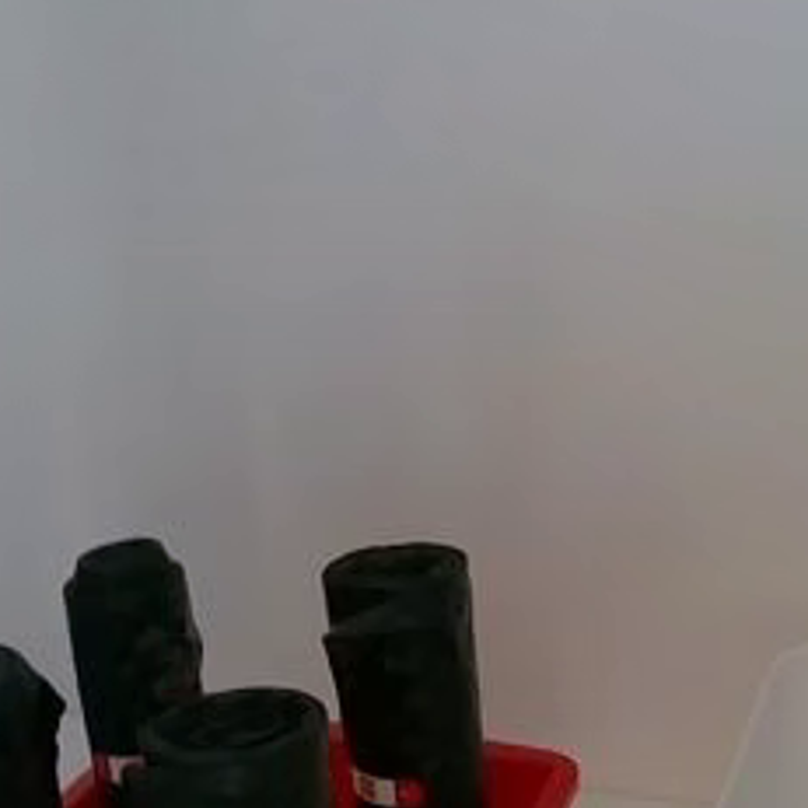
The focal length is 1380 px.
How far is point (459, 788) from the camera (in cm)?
46.0
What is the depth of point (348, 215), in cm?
56.4
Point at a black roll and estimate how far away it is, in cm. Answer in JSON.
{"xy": [400, 603], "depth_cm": 42.7}
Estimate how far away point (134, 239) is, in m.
0.59
